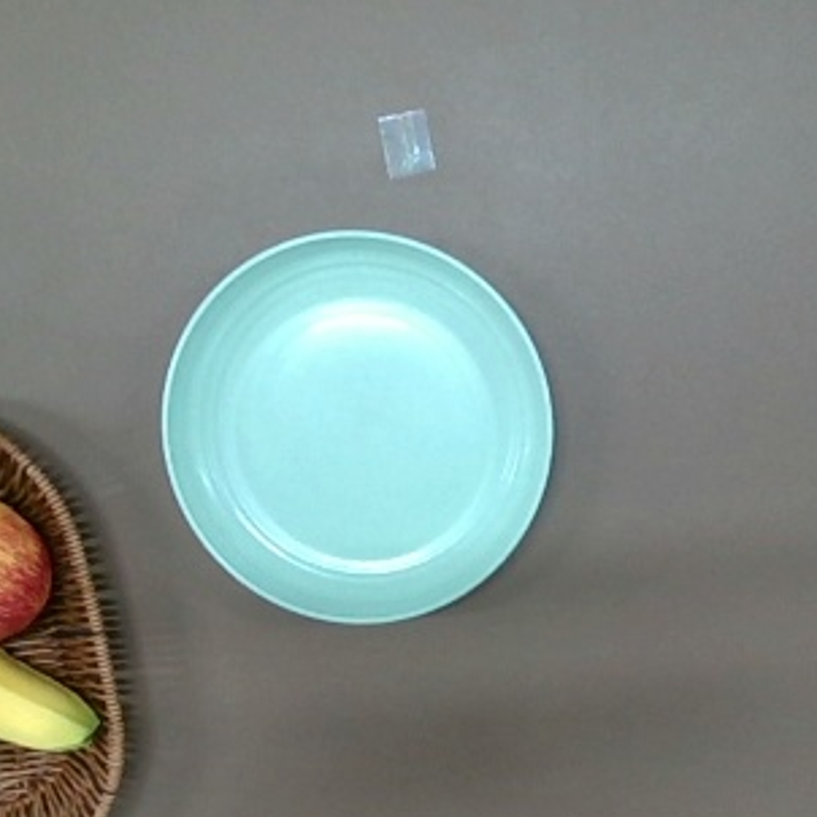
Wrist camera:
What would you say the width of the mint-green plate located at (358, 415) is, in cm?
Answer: 19.6 cm
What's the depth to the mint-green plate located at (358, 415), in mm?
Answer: 543 mm
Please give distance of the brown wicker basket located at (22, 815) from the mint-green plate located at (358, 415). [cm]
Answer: 30.1 cm
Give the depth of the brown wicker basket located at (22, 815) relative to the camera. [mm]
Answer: 596 mm
